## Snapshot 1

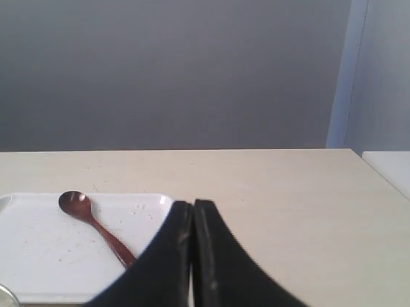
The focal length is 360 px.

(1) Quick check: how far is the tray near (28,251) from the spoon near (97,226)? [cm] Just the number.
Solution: 8.5
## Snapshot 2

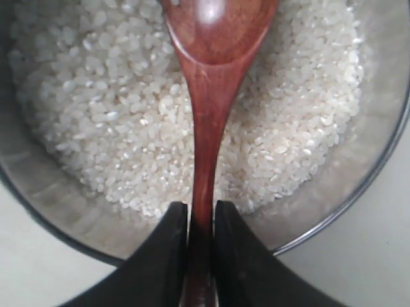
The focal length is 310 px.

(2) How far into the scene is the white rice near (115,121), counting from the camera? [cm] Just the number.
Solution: 12.2
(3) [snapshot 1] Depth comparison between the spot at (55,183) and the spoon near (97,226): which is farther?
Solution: spot at (55,183)
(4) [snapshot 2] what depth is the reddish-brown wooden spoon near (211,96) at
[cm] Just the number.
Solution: 9.6
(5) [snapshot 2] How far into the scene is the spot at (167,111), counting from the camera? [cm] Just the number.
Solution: 13.0
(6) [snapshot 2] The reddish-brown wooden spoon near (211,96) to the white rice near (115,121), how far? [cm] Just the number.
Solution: 4.5
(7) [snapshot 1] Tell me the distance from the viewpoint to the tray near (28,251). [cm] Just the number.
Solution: 45.3
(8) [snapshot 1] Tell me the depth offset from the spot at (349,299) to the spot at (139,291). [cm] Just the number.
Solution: -34.2
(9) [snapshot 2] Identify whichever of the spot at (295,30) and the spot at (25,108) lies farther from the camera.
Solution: spot at (295,30)
